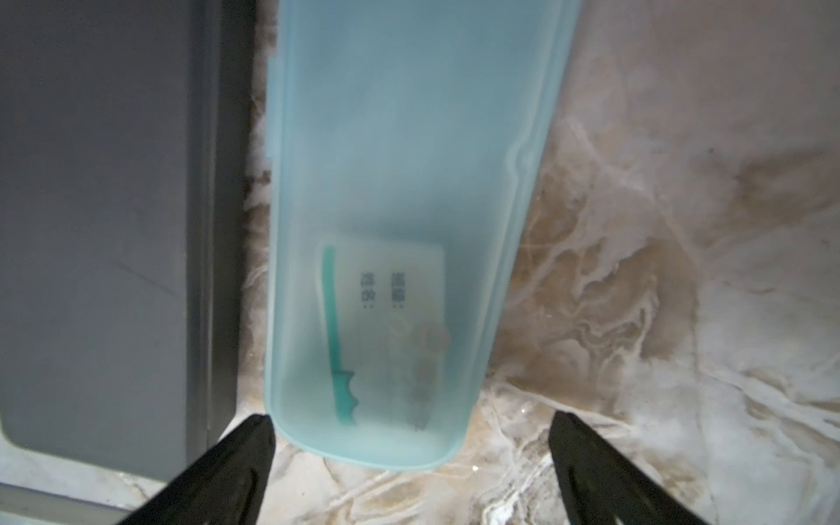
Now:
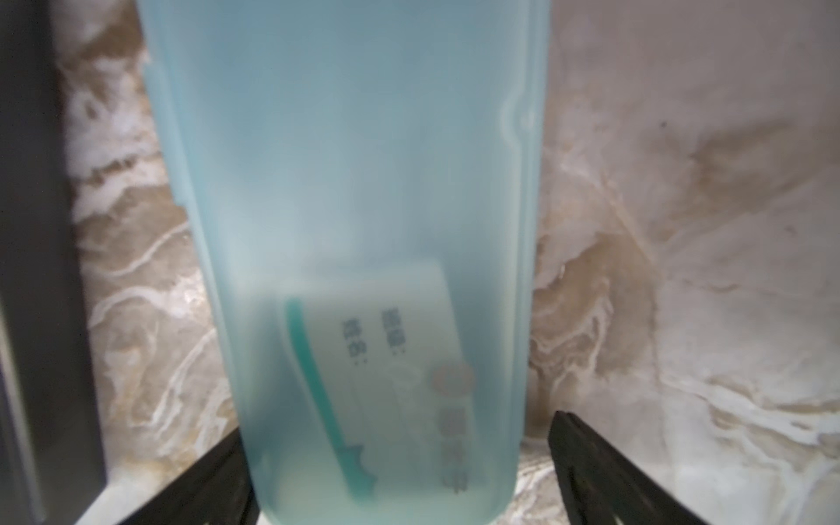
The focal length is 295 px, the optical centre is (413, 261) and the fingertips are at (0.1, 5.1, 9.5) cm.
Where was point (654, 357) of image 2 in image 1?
[694, 347]
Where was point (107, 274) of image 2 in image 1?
[261, 249]
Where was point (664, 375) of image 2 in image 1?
[702, 364]
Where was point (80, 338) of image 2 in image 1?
[236, 296]
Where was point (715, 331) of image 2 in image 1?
[751, 329]
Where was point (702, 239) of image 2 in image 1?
[742, 247]
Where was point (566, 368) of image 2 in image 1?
[614, 350]
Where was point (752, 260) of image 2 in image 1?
[789, 267]
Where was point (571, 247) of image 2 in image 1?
[625, 248]
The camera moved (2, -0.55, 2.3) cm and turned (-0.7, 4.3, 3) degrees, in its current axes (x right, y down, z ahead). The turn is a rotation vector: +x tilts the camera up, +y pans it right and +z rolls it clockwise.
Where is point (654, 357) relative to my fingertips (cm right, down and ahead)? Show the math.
In image 1: (694, 347)
Lens distortion: small
With the camera's turn undone = (694, 347) rotated by (0.7, -4.3, -3) degrees = (657, 324)
Shift in y = 324 - 357 = -33 px
Pixels from centre = 324 - 261 = 63 px
Depth = (focal length × move down - pixels from centre × move ahead) / shift = (295 × (-0.55) - 63 × 2.3) / (-33) = (-162.25 - 144.9) / (-33) = -307.15 / (-33) = 9.3 cm
Right of the camera ≈ 7.6 cm
Down from the camera ≈ 2.8 cm
From the fingertips = (right, down, depth) - fingertips = (7.6, 2.8, 9.3) - (0.1, 5.1, 9.5) = (7.5, -2.3, -0.2) cm
Between the fingers? no
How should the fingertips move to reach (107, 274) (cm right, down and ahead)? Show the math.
In image 1: (261, 249)
Lens distortion: small
With the camera's turn undone = (261, 249) rotated by (0.7, -4.3, -3) degrees = (231, 254)
Shift in x = 231 - 107 = 124 px
Pixels from centre = 231 - 413 = -182 px
Depth = (focal length × move right - pixels from centre × move ahead) / shift = (295 × 2 - (-182) × 2.3) / 124 = (590 - (-418.6)) / 124 = 1008.6 / 124 = 8.1 cm
Right of the camera = (x - centre x) × depth / focal length = (107 - 413) × 8.1 / 295 = -8.4 cm
Down from the camera = (y - centre y) × depth / focal length = (274 - 261) × 8.1 / 295 = 0.4 cm
From the fingertips = (right, down, depth) - fingertips = (-8.4, 0.4, 8.1) - (0.1, 5.1, 9.5) = (-8.5, -4.7, -1.4) cm
Between the fingers? no
